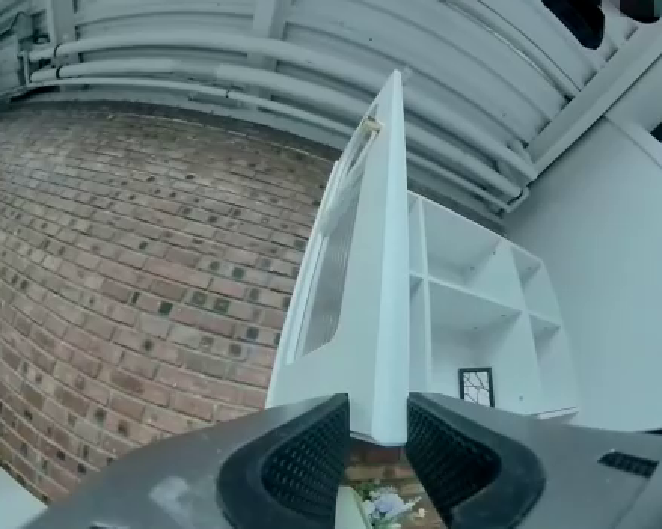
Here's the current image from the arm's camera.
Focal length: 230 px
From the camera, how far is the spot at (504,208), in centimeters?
124.9
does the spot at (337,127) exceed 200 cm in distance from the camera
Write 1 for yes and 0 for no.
0
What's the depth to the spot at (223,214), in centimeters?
81.0
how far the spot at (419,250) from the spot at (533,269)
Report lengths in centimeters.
71.2
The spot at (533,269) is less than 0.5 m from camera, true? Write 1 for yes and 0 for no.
0
